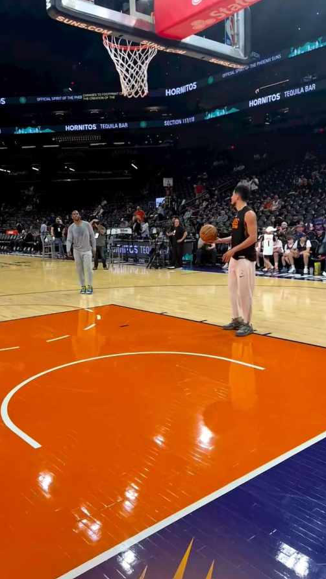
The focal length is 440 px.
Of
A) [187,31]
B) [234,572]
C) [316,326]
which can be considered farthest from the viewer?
[187,31]

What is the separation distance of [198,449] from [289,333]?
10.1ft

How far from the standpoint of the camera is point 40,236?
21.1 meters

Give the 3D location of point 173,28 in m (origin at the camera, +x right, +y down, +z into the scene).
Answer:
(0.15, -4.03, 6.71)

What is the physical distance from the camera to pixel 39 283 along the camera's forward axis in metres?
10.5

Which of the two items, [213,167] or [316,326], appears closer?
[316,326]

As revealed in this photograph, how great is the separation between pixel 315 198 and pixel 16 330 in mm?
14760

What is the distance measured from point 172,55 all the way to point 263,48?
622 cm

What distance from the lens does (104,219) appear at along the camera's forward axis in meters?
26.1

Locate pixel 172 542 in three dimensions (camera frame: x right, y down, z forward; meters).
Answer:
(0.04, 1.05, 1.81)

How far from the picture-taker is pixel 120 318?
20.8 ft

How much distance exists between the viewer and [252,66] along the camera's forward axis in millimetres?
22648

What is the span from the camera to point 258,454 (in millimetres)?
2532

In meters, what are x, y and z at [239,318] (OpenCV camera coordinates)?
(0.95, 0.36, 5.42)

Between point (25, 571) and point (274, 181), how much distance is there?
22.4m

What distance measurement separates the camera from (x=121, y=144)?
3141 cm

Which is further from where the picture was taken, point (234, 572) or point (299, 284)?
point (299, 284)

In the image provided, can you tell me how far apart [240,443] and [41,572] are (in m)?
1.37

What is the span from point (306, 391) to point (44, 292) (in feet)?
21.5

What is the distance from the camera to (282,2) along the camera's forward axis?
1971 centimetres

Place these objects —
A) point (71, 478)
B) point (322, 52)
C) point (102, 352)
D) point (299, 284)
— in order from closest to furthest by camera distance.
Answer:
point (71, 478) < point (102, 352) < point (299, 284) < point (322, 52)

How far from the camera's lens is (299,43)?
21023mm

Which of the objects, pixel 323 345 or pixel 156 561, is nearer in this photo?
pixel 156 561
